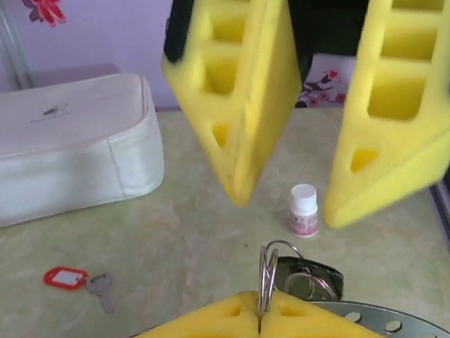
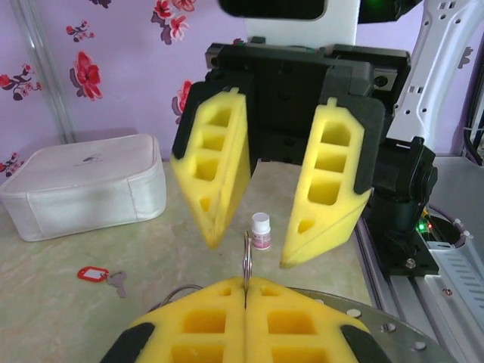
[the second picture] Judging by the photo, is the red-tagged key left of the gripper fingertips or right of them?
Left.

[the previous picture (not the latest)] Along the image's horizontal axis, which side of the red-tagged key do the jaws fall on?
Right.

